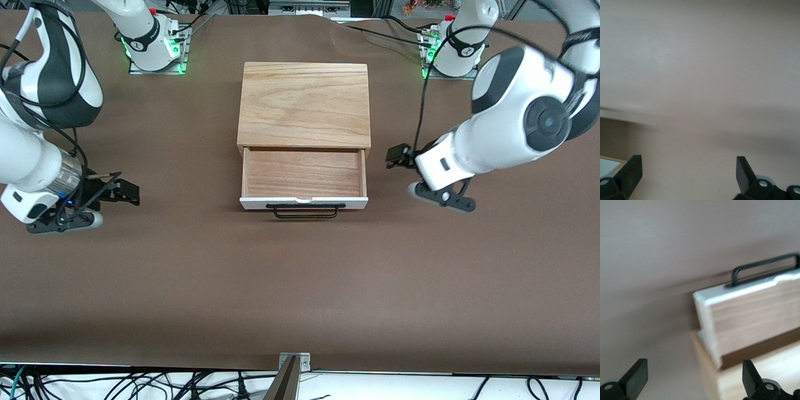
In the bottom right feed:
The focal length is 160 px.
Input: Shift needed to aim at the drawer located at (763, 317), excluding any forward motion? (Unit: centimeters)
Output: 14.9 cm to the right, then 0.5 cm up
